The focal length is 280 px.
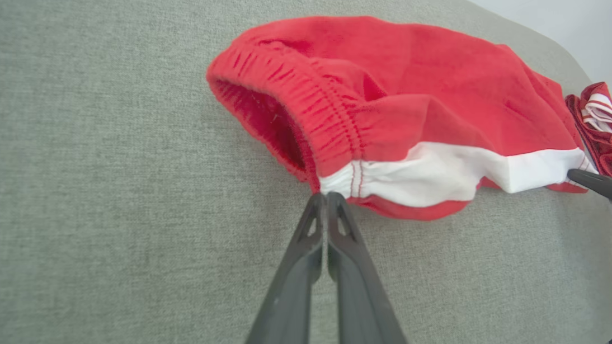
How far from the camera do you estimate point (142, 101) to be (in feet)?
0.436

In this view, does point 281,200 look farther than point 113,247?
Yes

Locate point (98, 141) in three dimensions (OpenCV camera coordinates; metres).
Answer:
(-0.089, -0.013, 0.121)

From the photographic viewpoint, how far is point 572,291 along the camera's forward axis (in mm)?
200

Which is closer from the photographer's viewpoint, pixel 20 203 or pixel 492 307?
pixel 20 203

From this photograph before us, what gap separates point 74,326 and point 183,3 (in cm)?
17.0

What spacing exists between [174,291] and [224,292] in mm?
20

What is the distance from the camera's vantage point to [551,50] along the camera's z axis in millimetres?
405

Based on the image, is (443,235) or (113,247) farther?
(443,235)

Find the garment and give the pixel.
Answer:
(412, 107)

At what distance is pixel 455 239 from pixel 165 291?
0.163 meters

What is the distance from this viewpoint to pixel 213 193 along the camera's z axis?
12.8 cm

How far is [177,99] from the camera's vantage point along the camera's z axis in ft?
0.455

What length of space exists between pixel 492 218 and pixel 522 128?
0.241ft

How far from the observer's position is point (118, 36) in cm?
14.2

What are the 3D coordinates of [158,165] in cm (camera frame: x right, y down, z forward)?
(-6.6, -0.3, 12.5)

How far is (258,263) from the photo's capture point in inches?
4.96

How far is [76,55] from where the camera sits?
0.132 metres
